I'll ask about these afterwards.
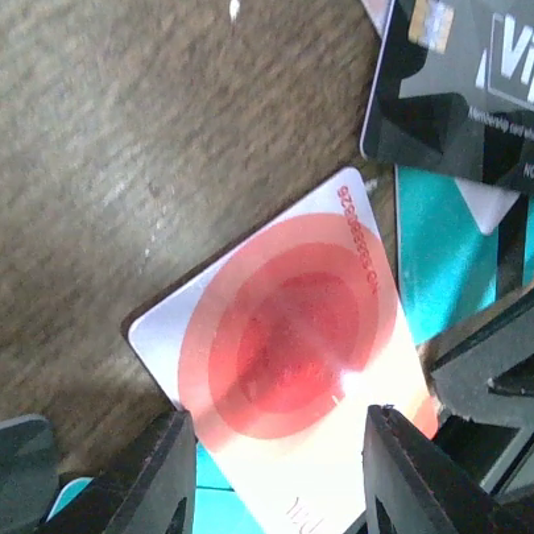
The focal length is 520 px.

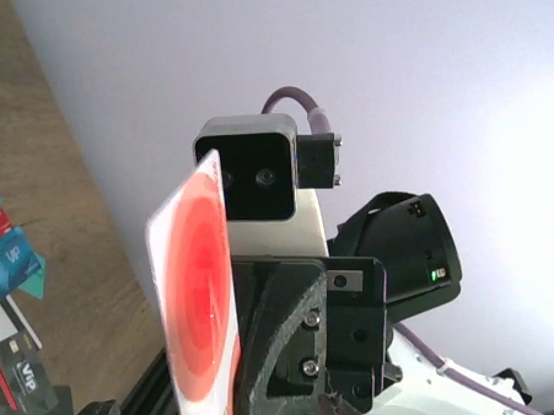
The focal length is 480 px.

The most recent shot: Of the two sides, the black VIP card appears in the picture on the left.
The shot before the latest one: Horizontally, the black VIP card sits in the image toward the right.
